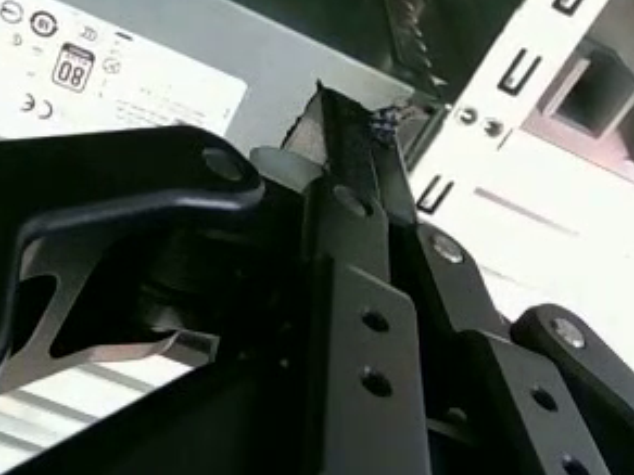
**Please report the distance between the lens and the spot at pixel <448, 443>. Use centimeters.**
around 9 cm

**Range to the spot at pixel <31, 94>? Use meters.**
around 0.22 m

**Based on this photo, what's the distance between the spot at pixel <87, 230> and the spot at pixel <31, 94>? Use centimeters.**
around 14 cm

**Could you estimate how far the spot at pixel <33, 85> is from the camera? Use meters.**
around 0.22 m

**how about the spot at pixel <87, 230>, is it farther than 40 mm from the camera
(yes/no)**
yes

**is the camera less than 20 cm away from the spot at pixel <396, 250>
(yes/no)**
yes

